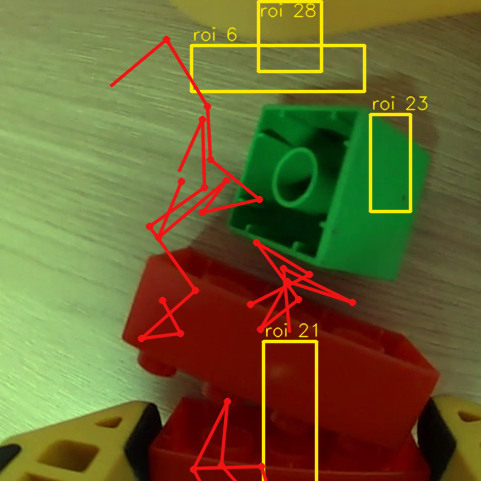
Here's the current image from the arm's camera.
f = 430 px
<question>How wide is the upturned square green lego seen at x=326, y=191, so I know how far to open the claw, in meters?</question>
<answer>0.041 m.</answer>
